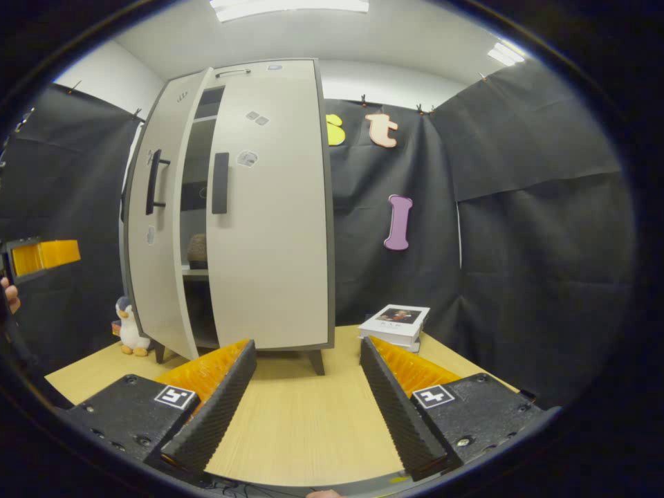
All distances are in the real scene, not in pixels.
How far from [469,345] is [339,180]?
3.729 ft

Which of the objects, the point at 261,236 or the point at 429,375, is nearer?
the point at 429,375

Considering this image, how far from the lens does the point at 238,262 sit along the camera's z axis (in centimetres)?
41.1

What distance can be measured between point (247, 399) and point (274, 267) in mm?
349

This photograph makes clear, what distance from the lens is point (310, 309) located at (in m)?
0.466

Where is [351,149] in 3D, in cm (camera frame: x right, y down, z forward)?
(10.7, -55.7, 98.7)

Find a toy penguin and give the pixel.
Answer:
(128,328)

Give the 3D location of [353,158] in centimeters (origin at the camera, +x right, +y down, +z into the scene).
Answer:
(11.3, -49.7, 98.5)

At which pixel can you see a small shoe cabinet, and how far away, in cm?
[269, 207], 43.0 cm

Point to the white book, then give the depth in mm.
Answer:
(395, 322), 636 mm

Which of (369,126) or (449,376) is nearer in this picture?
(449,376)

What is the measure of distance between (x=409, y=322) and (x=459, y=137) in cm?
101.5

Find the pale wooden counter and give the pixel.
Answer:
[290, 422]

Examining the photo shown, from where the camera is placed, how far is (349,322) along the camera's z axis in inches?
39.85

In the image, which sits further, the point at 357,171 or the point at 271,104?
the point at 357,171

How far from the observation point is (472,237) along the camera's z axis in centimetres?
90.8

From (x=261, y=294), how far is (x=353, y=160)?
851 millimetres

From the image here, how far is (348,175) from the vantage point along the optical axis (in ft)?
3.222

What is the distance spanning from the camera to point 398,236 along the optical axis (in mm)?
1008

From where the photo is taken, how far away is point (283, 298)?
1.463 feet

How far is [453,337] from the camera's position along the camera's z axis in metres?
0.993
